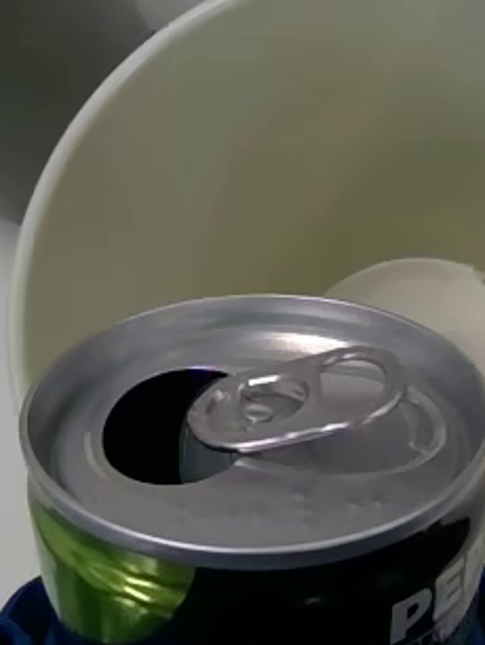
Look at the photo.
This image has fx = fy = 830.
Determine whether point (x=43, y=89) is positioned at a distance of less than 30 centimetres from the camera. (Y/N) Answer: N.
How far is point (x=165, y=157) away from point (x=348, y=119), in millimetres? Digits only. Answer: 74
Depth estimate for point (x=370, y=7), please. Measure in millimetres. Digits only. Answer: 263
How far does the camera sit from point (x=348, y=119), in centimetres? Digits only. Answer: 31.6
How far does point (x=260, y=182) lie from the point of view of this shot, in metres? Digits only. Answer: 0.339
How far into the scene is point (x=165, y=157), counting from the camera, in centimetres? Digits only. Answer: 29.6
